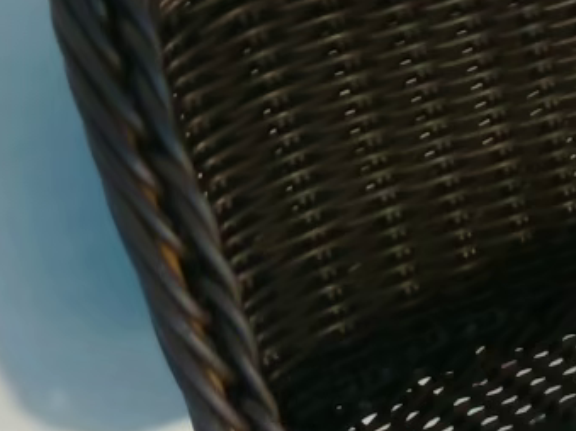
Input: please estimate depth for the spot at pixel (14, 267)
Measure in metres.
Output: 0.176
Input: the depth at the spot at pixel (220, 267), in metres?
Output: 0.125
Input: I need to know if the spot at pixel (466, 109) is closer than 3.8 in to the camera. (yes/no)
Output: no
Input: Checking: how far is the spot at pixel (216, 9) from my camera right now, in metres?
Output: 0.169
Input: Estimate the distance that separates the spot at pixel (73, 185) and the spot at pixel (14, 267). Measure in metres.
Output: 0.019
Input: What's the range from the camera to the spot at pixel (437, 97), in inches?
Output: 7.3
